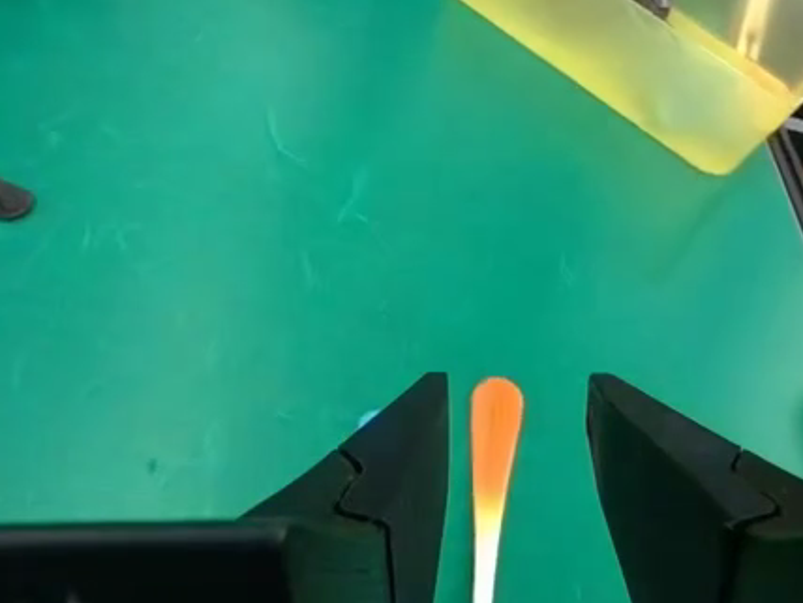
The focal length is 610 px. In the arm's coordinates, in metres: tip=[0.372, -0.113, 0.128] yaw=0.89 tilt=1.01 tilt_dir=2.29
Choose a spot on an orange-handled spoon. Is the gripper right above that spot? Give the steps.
Orange-handled spoon: at (498, 401)
Spot straight below the gripper: (396, 565)
Gap right in the picture ~ 0.038 m
Gap up in the picture ~ 0.066 m
Picture right, in the arm's axes = (cos(yaw), sin(yaw)) = (cos(0.89), sin(0.89)) = (0.629, 0.777)
Picture up, in the arm's axes = (-sin(yaw), cos(yaw)) = (-0.777, 0.629)
Move = gap right * picture right + gap up * picture up = 0.038 * (0.629, 0.777) + 0.066 * (-0.777, 0.629) = (-0.027, 0.071) m
Target = tip + move = (0.372, -0.113) + (-0.027, 0.071) = (0.345, -0.042) m
Length of the move = sqrt((-0.027)**2 + 0.071**2) = 0.076 m
Lined up (within 0.02 m)? 0.076 >= 0.02, so no
